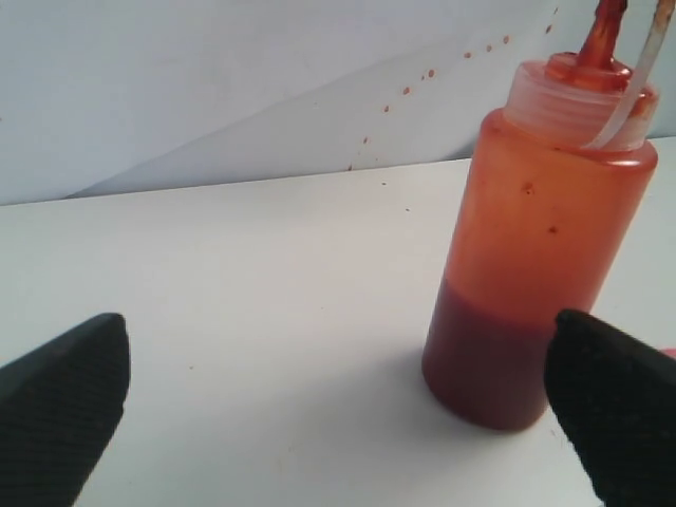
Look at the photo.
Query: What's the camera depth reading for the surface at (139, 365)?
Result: The distance between the lens and the surface at (139, 365) is 27.3 centimetres.
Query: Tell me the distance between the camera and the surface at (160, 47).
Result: The camera is separated from the surface at (160, 47) by 38.5 centimetres.
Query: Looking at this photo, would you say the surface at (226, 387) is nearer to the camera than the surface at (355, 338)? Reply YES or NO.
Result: YES
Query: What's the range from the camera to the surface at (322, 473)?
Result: The surface at (322, 473) is at a depth of 23.3 centimetres.
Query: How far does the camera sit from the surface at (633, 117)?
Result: From the lens, the surface at (633, 117) is about 19.1 centimetres away.
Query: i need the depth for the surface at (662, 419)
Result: In camera coordinates, the surface at (662, 419) has a depth of 7.7 centimetres.
